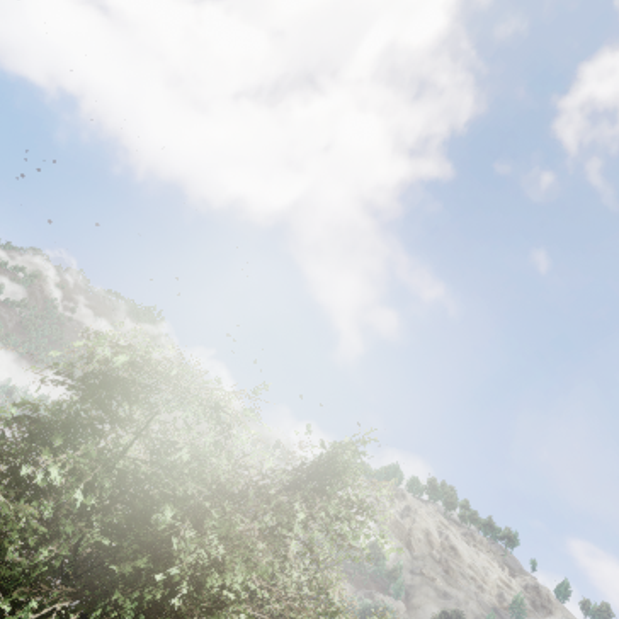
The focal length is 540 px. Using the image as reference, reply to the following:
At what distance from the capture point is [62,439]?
13.3 feet

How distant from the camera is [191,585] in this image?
4.24 meters

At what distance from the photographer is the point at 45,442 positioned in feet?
13.5

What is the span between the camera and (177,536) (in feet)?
14.1

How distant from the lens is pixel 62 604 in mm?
4291
